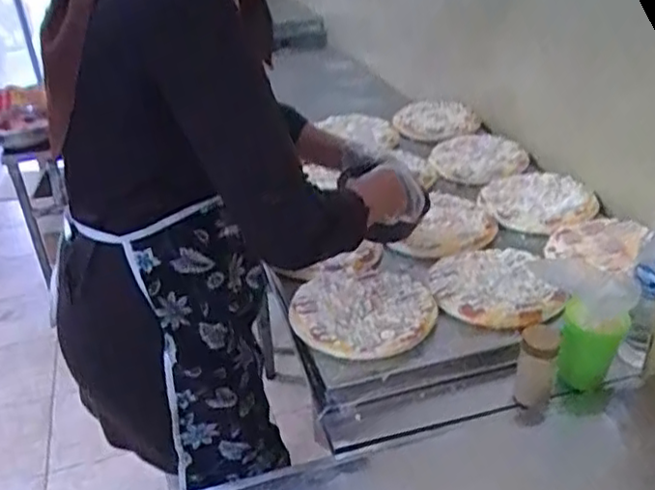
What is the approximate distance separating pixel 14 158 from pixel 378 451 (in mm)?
2215

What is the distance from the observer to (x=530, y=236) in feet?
3.882

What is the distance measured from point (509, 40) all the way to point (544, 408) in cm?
100.9

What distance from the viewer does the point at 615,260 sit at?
104.5 cm

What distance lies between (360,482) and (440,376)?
205 millimetres

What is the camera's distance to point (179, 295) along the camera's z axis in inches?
32.96

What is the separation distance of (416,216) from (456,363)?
0.710ft

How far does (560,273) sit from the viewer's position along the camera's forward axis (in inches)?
30.16

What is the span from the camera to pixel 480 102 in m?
1.661

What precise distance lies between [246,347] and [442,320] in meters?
0.279

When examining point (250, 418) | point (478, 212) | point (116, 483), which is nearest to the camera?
point (250, 418)

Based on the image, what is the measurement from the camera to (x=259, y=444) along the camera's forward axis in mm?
975

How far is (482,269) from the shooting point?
3.392ft

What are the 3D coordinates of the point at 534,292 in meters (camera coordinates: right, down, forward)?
(0.297, 0.069, 0.964)

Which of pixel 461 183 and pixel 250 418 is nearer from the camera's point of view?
pixel 250 418

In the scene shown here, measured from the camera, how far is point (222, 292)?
890 millimetres

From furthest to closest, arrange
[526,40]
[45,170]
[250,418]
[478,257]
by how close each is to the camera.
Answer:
[45,170], [526,40], [478,257], [250,418]

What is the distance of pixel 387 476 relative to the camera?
0.757 m

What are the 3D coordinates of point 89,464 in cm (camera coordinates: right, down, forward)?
(-63.3, 58.4, 178.4)

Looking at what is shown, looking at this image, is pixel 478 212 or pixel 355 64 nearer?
pixel 478 212

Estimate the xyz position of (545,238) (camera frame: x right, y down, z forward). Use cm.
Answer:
(37.4, -1.1, 115.3)

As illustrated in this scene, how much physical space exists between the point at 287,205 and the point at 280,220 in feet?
0.073

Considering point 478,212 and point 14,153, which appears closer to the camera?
point 478,212
